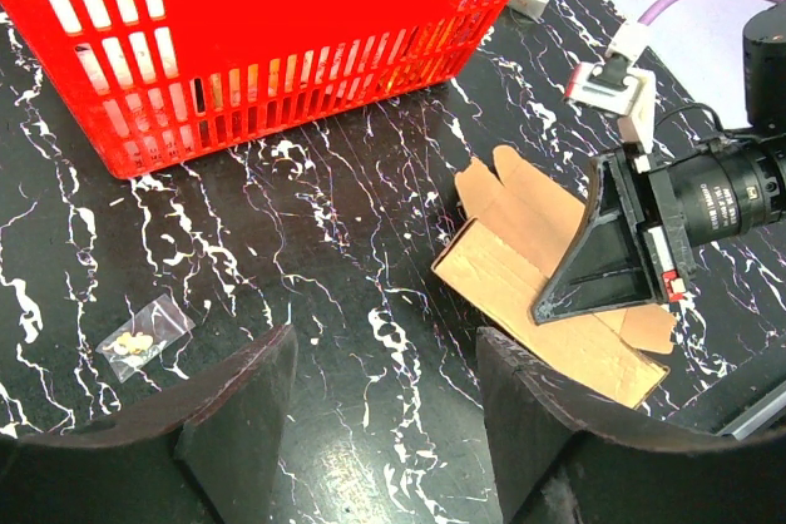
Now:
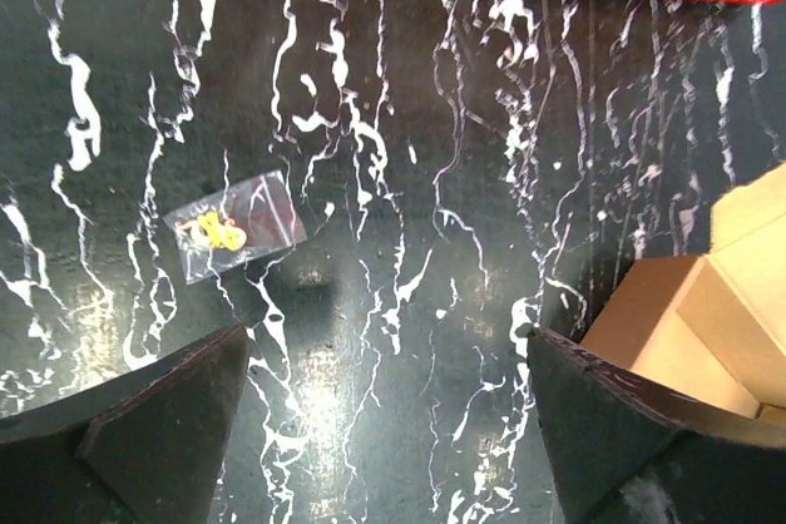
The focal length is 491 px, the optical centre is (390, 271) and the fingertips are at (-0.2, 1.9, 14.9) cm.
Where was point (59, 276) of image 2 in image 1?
[33, 412]
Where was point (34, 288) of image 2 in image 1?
[18, 426]
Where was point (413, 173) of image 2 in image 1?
[257, 262]
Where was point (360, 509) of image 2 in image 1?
[310, 505]
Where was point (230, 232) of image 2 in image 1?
[140, 339]
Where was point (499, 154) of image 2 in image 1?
[313, 228]
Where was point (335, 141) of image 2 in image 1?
[196, 262]
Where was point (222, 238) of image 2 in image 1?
[136, 345]
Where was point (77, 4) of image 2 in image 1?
[9, 251]
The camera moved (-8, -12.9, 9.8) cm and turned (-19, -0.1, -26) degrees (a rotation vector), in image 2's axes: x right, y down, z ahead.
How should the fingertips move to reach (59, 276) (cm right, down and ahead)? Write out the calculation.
Match in image 1: (33, 412)
Lens distortion: small
Without the rotation = (33, 412) rotated by (19, 0.1, 26) degrees = (40, 79)
Shift in y = 79 - 276 = -197 px
Pixels from centre = 79 - 271 = -192 px
Depth = (focal length × move down - pixels from centre × move ahead) / shift = (491 × (-12.9) - (-192) × 9.8) / (-197) = (-6333.9 - (-1881.6)) / (-197) = -4452.3 / (-197) = 22.6 cm
Right of the camera ≈ -15.5 cm
Down from the camera ≈ 0.2 cm
From the fingertips = (right, down, depth) - fingertips = (-15.5, 0.2, 22.6) - (-0.2, 1.9, 14.9) = (-15.3, -1.7, 7.7) cm
Would closing now pinch that exact spot? no
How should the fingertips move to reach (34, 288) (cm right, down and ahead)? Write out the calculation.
Match in image 1: (18, 426)
Lens distortion: small
Without the rotation = (18, 426) rotated by (19, 0.1, 26) degrees = (22, 86)
Shift in y = 86 - 288 = -202 px
Pixels from centre = 86 - 271 = -185 px
Depth = (focal length × move down - pixels from centre × move ahead) / shift = (491 × (-12.9) - (-185) × 9.8) / (-202) = (-6333.9 - (-1813)) / (-202) = -4520.9 / (-202) = 22.4 cm
Right of the camera ≈ -16.5 cm
Down from the camera ≈ 0.8 cm
From the fingertips = (right, down, depth) - fingertips = (-16.5, 0.8, 22.4) - (-0.2, 1.9, 14.9) = (-16.3, -1.1, 7.5) cm
Would closing now pinch that exact spot? no
